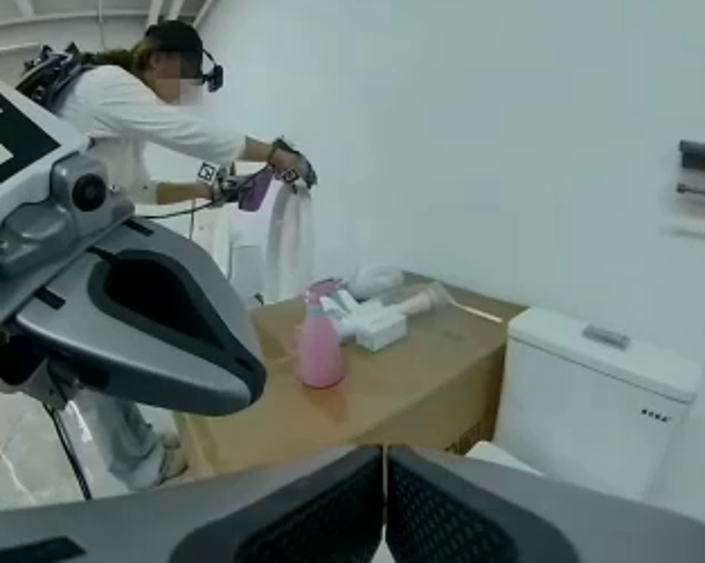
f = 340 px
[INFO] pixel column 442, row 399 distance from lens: 24.0 inches
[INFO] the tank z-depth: 19.0 inches
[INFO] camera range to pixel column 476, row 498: 2.6 inches
